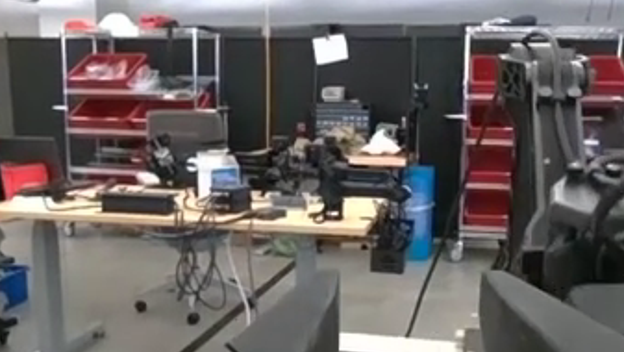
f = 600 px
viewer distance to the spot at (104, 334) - 3.17 meters
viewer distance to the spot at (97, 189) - 2.60 meters
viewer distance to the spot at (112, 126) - 5.00 meters
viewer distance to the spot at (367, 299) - 3.71 meters
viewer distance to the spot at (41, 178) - 2.67 meters
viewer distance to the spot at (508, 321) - 0.09 meters
